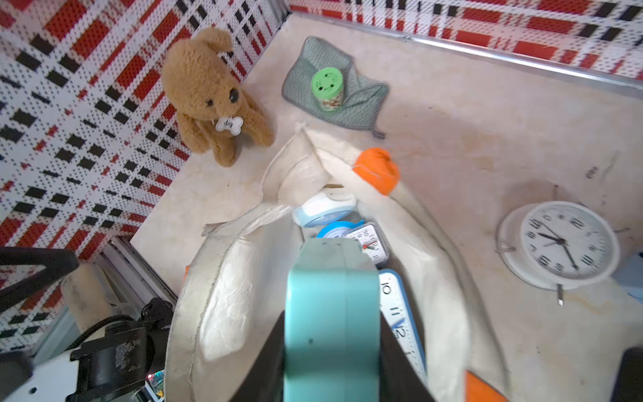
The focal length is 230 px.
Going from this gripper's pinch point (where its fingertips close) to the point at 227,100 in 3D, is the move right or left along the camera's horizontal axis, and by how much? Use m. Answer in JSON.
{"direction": "left", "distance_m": 0.165}

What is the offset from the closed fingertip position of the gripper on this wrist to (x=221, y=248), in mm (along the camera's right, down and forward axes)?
(-109, 0, 145)

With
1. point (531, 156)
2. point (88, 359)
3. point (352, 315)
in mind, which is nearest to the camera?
point (352, 315)

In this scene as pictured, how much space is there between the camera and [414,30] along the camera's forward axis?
0.537m

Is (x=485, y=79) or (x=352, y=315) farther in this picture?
(x=485, y=79)

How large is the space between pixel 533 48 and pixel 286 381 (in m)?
0.655

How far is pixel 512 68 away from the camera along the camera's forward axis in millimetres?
442

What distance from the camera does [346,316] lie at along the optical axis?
71 millimetres

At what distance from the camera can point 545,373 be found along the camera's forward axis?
0.966 ft

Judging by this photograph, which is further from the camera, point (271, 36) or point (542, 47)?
point (271, 36)

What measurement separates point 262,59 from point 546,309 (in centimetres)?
75.7

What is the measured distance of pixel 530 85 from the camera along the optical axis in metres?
0.419

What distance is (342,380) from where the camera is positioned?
71 mm

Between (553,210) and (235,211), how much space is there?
53.6cm

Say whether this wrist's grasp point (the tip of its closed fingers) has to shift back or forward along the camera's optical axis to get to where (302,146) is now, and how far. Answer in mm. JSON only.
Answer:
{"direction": "forward", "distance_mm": 113}

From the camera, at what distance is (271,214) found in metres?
0.229

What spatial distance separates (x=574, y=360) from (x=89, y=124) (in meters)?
0.857

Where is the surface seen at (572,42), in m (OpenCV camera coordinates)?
(0.452, -0.263, 0.406)

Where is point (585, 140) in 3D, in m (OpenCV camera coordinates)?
(0.431, -0.087, 0.368)

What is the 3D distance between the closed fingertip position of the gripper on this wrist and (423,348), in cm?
24.4

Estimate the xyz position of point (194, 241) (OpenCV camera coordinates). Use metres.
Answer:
(-0.279, 0.087, 0.487)

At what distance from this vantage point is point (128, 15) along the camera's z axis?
1.372 feet

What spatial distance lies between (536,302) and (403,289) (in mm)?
199

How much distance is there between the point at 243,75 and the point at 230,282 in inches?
23.36

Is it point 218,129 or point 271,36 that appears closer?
point 218,129

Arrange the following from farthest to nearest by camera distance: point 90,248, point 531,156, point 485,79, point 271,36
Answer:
point 271,36, point 90,248, point 485,79, point 531,156

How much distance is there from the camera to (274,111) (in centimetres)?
54.7
